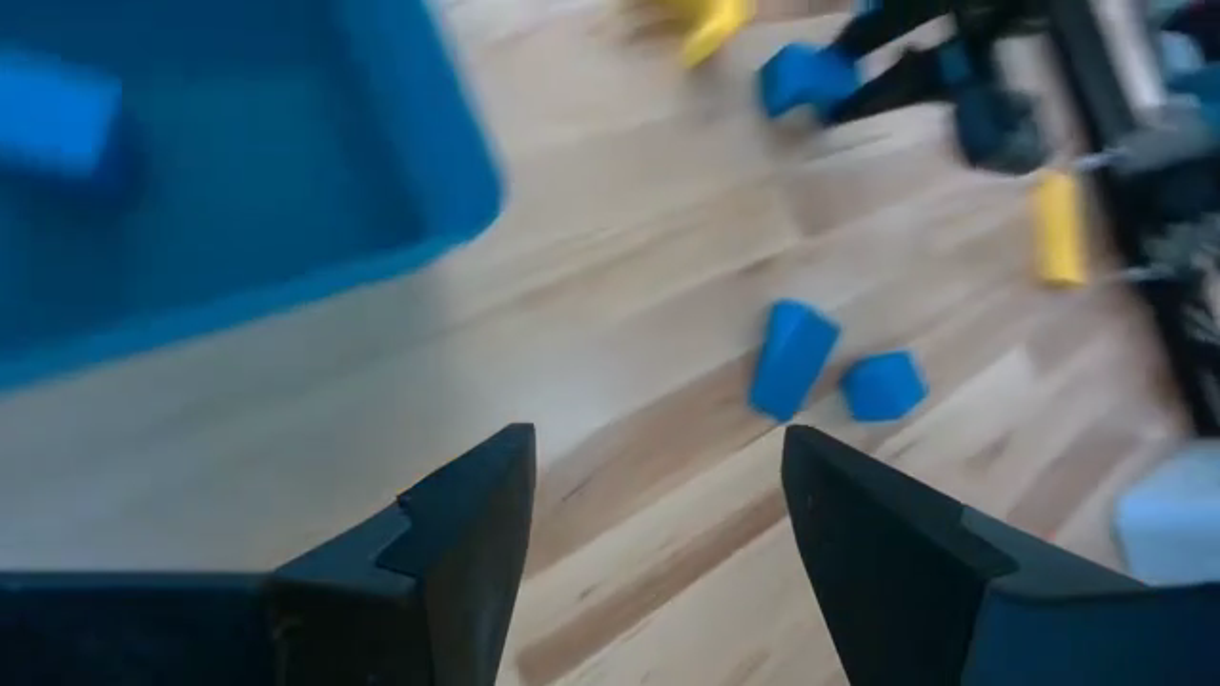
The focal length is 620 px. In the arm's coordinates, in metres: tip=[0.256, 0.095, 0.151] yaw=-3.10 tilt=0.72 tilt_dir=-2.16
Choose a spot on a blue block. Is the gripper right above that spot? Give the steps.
Blue block: at (803, 334)
Going straight down, the gripper lands at: (450, 470)
Error right in the image ≈ 0.178 m
Error up in the image ≈ 0.073 m
Image right, in the arm's axes = (cos(yaw), sin(yaw)) = (cos(-3.10), sin(-3.10)) = (-0.999, -0.042)
Image up, in the arm's axes = (-sin(yaw), cos(yaw)) = (0.042, -0.999)
Move = error right × image right + error up × image up = 0.178 × (-0.999, -0.042) + 0.073 × (0.042, -0.999) = (-0.175, -0.080) m
Target = tip + move = (0.256, 0.095) + (-0.175, -0.080) = (0.081, 0.015) m
Distance to move = √((-0.175)² + (-0.080)²) = 0.192 m
Lined up (within 0.02 m)? 0.192 ≥ 0.02, so no
